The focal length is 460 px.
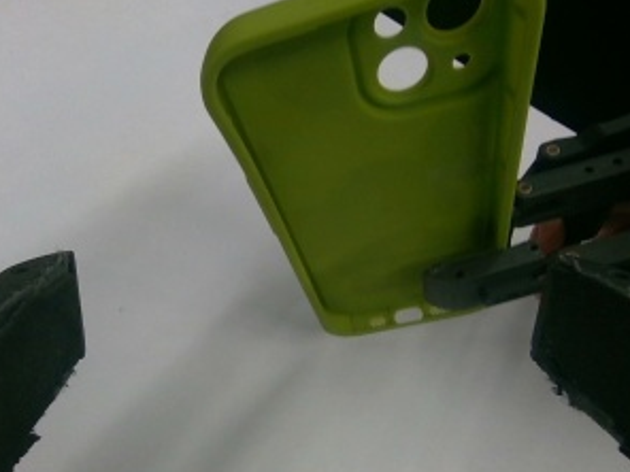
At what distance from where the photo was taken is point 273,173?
144 mm

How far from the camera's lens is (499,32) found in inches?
4.87

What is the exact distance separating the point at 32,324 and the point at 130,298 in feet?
0.491

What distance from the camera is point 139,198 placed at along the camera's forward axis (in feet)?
0.804

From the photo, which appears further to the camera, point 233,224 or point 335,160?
point 233,224

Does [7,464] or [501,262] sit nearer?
[7,464]

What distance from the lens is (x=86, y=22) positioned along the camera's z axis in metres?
0.313

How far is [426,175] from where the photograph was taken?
153 mm

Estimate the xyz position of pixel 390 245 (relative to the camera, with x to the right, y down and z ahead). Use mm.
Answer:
(28, 4, 176)

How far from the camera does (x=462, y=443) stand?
0.234 metres

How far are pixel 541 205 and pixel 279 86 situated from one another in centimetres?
12.3

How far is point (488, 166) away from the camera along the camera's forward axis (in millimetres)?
153

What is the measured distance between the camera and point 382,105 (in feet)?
0.434

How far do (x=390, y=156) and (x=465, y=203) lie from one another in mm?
36

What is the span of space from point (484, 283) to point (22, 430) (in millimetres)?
148

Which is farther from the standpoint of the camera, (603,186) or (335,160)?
(603,186)

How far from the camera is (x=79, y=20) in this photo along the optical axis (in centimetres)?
31.1

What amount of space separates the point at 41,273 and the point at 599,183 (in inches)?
7.64

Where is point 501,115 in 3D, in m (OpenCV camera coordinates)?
(0.053, -0.034, 0.139)

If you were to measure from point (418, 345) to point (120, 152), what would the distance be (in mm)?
200

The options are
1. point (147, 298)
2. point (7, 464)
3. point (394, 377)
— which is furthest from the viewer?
point (394, 377)

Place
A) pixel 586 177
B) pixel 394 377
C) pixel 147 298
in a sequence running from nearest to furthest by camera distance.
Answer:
1. pixel 586 177
2. pixel 147 298
3. pixel 394 377

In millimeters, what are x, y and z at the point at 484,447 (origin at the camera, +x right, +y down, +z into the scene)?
(83, 105, 236)
